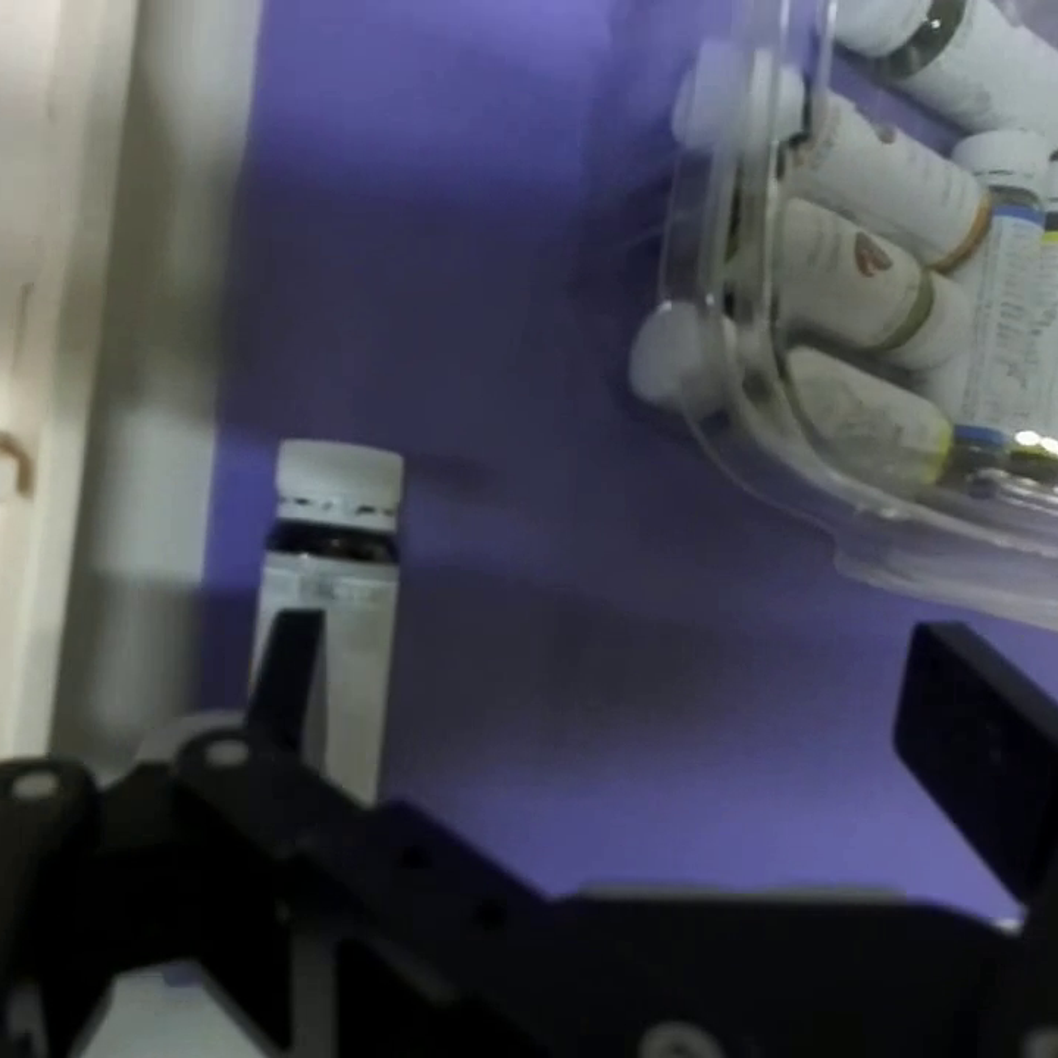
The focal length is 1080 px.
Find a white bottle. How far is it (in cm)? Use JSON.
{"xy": [866, 171], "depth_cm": 22.9}
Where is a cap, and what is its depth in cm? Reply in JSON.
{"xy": [337, 479], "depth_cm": 18.5}
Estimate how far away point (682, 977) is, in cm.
8.3
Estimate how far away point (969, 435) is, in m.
0.252
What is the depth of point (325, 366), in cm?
20.3
